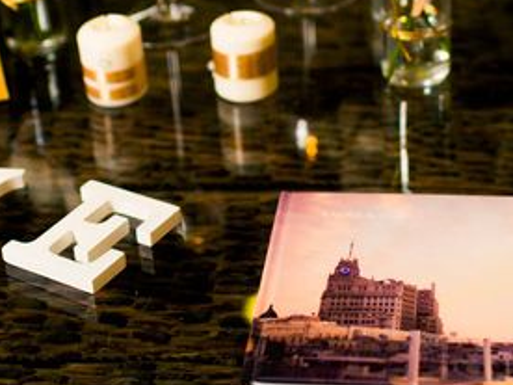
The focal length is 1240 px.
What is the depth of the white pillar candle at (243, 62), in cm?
118.6
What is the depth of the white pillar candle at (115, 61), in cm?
119.7
